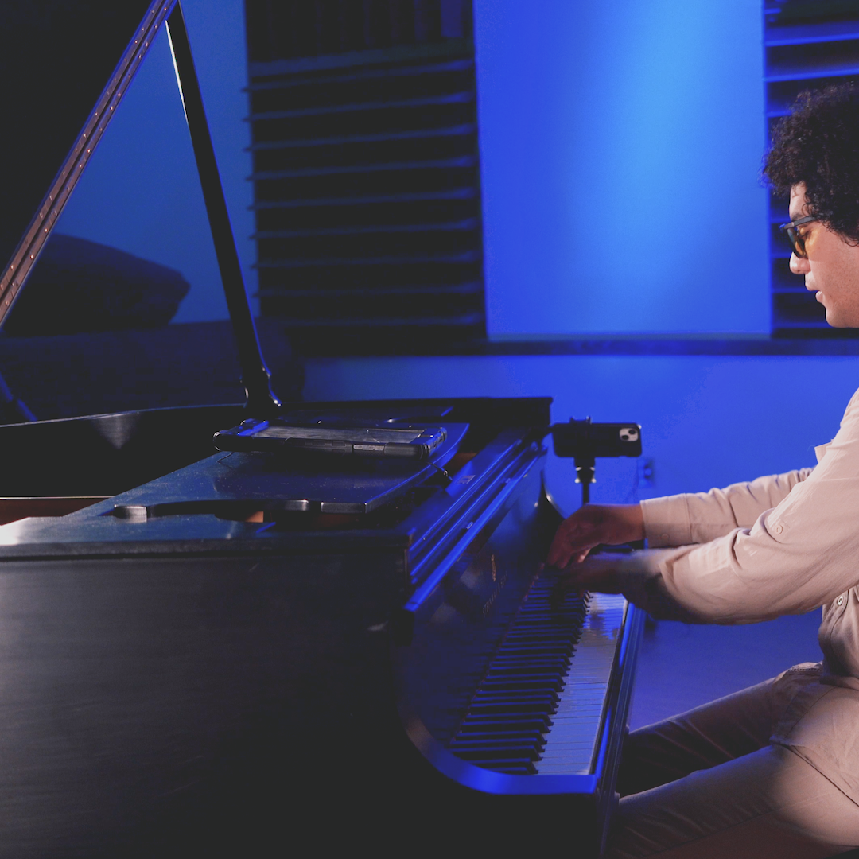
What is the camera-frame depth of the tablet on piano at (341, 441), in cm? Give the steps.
Edges: (213, 437), (445, 441)
True size across the view ≈ 33.1 cm
Apparent size = √((445 − 213)² + (441 − 437)²) = 232 px
Focal length ≈ 1040 px
Distance = focal length × true size / apparent size = 1040 × 33.1 / 232 = 148.4 cm
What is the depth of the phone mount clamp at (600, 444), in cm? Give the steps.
Edges: (554, 450), (641, 450)
True size across the view ≈ 18.0 cm
Apparent size = 641 − 554 = 87 px
Distance = focal length × true size / apparent size = 1040 × 18.0 / 87 = 215.2 cm
